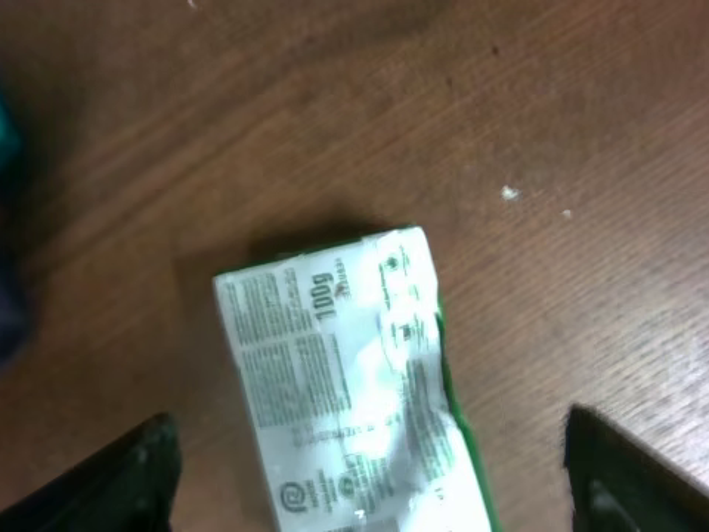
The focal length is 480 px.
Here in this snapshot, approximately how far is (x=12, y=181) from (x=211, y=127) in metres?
0.07

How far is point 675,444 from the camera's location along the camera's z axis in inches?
5.75

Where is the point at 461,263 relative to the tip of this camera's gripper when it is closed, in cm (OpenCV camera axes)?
(3.4, -3.5, 5.4)

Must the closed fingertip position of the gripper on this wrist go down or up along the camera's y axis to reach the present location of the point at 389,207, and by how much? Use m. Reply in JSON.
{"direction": "up", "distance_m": 0.053}

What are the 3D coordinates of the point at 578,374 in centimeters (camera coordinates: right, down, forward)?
(6.9, 3.3, 14.7)

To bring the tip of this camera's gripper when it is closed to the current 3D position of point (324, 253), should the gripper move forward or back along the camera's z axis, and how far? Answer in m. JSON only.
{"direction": "forward", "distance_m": 0.028}

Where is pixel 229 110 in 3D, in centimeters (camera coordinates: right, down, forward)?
(-3.9, -4.9, 15.1)

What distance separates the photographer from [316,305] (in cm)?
12.3

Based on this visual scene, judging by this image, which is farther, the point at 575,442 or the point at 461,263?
the point at 461,263

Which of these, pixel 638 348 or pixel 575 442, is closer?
pixel 575 442

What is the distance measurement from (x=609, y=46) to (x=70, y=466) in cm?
21.4

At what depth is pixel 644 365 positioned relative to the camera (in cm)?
14.7

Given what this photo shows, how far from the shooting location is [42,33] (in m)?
0.15

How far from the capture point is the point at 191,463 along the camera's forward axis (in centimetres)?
14.7

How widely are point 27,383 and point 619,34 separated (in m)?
0.22

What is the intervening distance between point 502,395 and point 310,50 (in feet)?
0.41

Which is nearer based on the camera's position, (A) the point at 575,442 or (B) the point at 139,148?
(A) the point at 575,442

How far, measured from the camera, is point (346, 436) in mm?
127

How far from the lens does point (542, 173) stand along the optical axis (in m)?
0.15

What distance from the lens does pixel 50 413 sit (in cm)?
14.8

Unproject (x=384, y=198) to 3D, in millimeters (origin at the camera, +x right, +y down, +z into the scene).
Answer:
(9, -21, 149)

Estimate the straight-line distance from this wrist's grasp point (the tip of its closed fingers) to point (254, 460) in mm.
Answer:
65

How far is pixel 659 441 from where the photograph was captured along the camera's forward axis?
0.15 m

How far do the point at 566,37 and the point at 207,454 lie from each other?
0.17m
